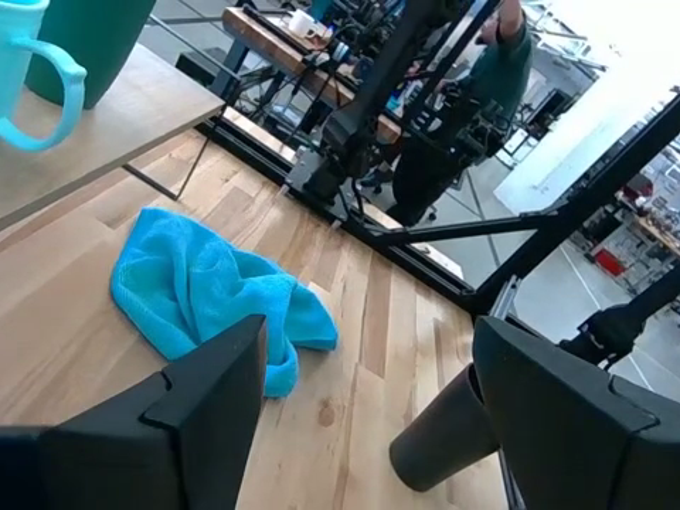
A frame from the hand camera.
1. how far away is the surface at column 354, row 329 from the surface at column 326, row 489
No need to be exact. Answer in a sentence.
Taking depth into account, the surface at column 326, row 489 and the surface at column 354, row 329 are 0.24m apart.
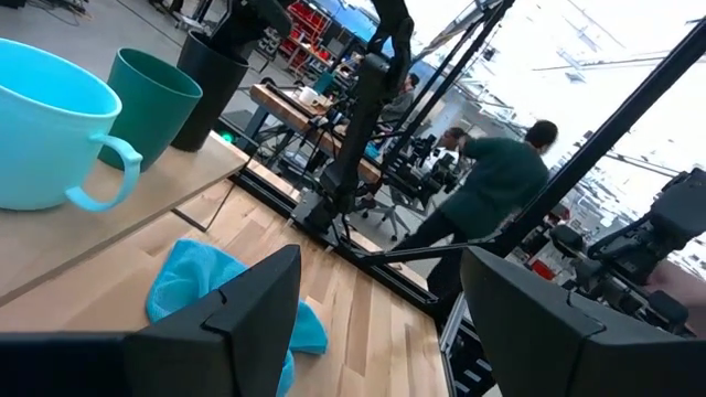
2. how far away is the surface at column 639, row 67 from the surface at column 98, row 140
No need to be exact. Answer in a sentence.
Taking depth into account, the surface at column 98, row 140 and the surface at column 639, row 67 are 5.25m apart.
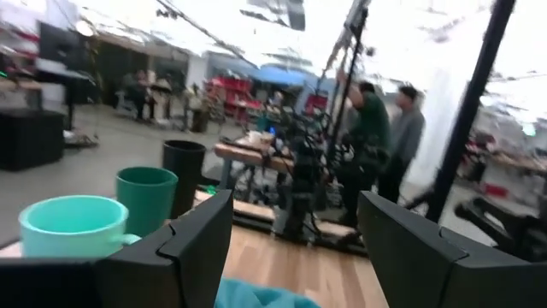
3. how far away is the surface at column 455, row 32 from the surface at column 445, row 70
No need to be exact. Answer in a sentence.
Taking depth into account, the surface at column 445, row 70 and the surface at column 455, row 32 are 0.61m apart.
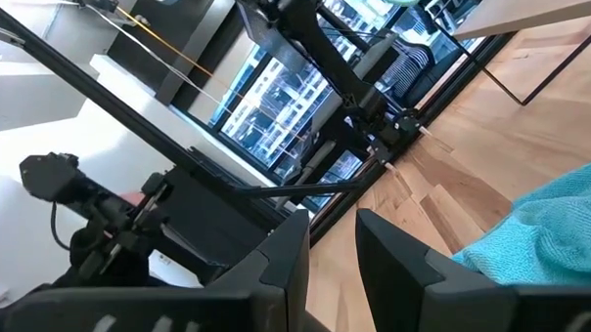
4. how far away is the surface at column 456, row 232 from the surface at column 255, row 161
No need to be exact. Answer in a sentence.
Taking depth into account, the surface at column 255, row 161 and the surface at column 456, row 232 are 3.42m apart.
